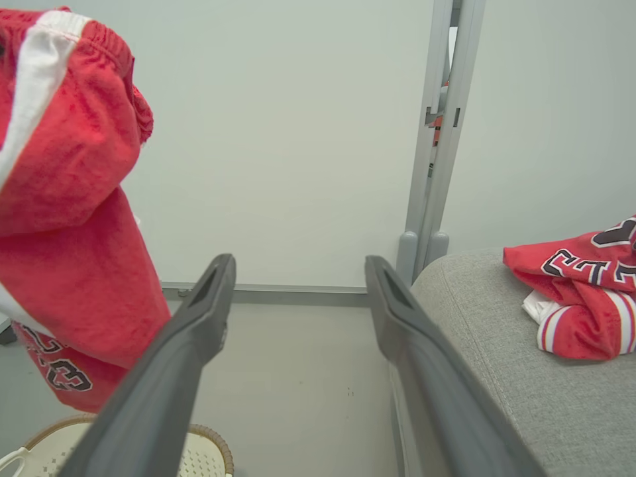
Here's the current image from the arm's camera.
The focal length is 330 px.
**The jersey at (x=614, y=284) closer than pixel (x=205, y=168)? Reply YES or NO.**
YES

